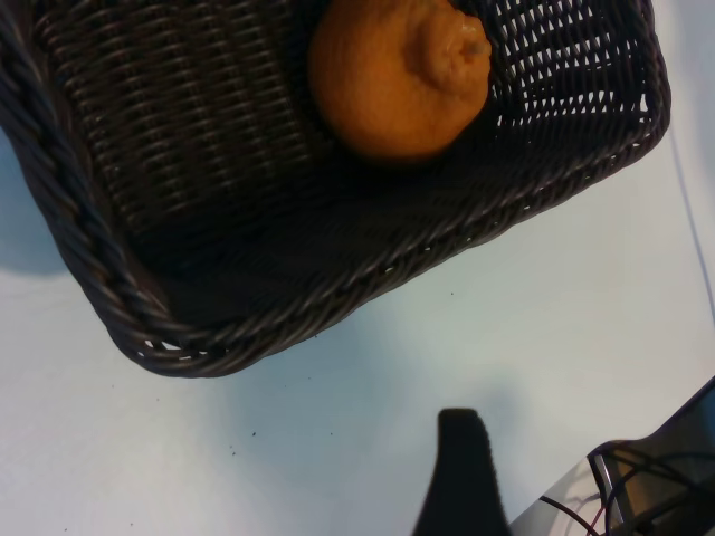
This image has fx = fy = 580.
Report the depth value at pixel (663,72). (in inches) Answer in JSON.
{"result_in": 10.3}

Depth ordering question: pixel (635,175) in front of pixel (197,217) relative to the camera? Answer in JSON.
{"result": false}

Is pixel (652,171) more than 20 in from where the picture was taken? Answer in JSON.
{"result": false}

Now find how far pixel (65,460) is from pixel (588,169). (in inches) Answer in JSON.
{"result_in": 9.2}

Estimate the camera's range to pixel (280,150). (in inches) Answer in JSON.
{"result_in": 9.8}

